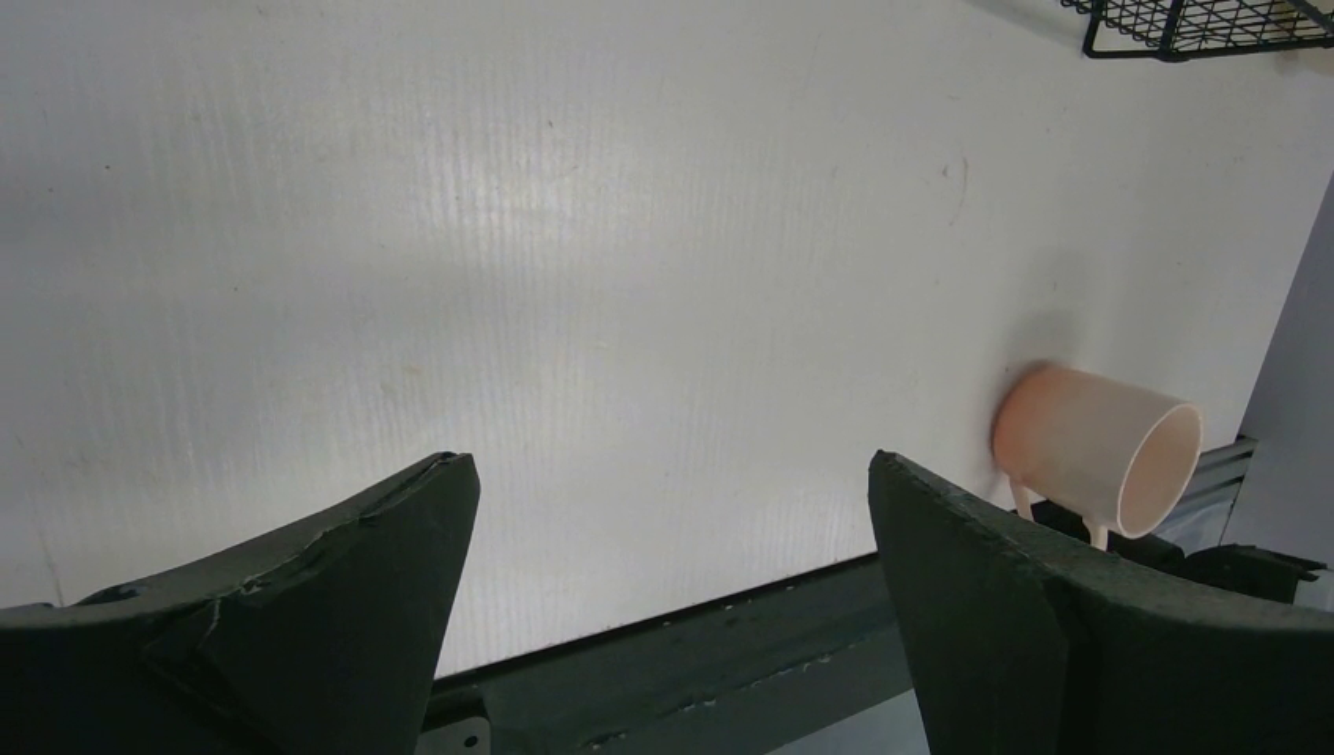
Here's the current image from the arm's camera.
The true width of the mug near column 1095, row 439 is 83 mm.
